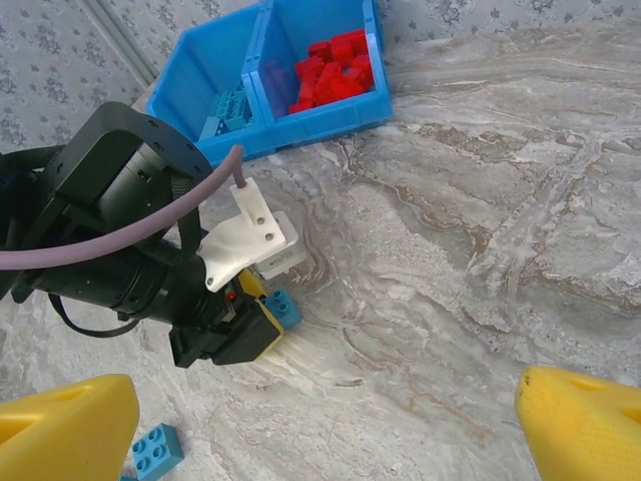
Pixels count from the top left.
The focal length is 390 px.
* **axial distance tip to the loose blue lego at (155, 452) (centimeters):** 15.0
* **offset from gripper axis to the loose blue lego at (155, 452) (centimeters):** 14.0 left / 22.8 down
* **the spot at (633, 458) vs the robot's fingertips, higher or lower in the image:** lower
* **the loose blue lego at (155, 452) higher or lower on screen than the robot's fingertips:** lower
